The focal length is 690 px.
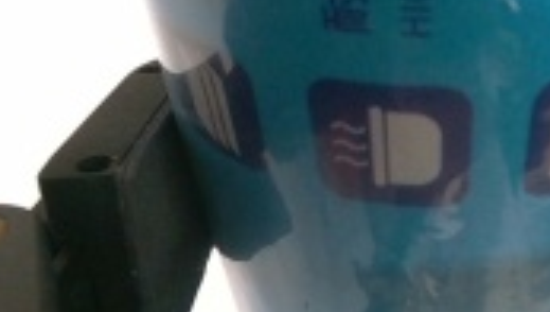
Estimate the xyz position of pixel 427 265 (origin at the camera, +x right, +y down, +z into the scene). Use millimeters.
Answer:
(17, 12, 73)

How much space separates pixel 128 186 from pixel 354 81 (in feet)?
0.102

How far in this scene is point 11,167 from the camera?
277mm

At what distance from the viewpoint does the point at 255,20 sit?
62 mm

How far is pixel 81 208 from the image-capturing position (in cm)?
8.1

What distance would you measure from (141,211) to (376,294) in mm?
29

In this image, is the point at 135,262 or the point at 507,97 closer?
the point at 507,97

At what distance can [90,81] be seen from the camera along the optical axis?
0.318 metres

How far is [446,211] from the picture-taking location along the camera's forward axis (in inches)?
2.67

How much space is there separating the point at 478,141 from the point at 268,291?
0.038 metres

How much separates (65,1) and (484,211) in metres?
0.299

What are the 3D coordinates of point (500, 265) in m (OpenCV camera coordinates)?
(0.025, 0.012, 0.072)

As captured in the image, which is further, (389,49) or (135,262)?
(135,262)

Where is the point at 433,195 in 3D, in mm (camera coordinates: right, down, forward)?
(16, 4, 67)

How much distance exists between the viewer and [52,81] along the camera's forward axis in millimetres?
307

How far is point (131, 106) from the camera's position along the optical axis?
0.310 ft

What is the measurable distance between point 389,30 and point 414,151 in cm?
1.3

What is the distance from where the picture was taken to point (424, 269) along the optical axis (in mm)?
73

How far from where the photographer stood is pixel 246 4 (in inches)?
2.45
